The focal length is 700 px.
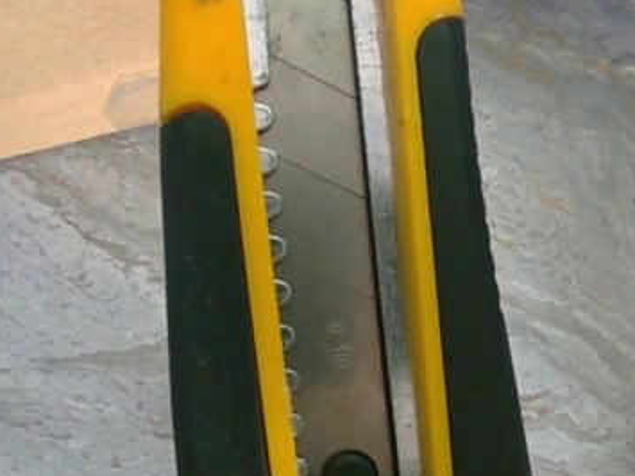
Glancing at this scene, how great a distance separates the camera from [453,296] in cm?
6.6

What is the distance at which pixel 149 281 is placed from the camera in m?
0.223

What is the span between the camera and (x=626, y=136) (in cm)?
23.2

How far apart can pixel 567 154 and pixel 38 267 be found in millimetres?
175

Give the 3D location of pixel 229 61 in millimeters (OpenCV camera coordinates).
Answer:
(-8, -17, 68)

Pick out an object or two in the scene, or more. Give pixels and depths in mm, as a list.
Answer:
- ribbed yellow-black knife (333, 272): 78 mm

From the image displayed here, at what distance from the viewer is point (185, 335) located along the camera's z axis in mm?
64

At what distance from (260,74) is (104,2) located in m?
0.097

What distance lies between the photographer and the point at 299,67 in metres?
0.079

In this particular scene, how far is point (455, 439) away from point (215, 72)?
0.041m

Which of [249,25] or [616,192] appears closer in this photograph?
[249,25]

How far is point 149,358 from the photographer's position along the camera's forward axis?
0.717 ft

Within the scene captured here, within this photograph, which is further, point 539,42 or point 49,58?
point 539,42

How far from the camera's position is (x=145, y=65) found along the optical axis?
0.193 meters

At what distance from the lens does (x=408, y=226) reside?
0.069m

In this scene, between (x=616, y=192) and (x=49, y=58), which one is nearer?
(x=49, y=58)

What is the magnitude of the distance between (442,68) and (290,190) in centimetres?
2.1

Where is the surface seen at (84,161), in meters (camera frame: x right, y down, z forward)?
(-0.073, -0.024, 0.228)
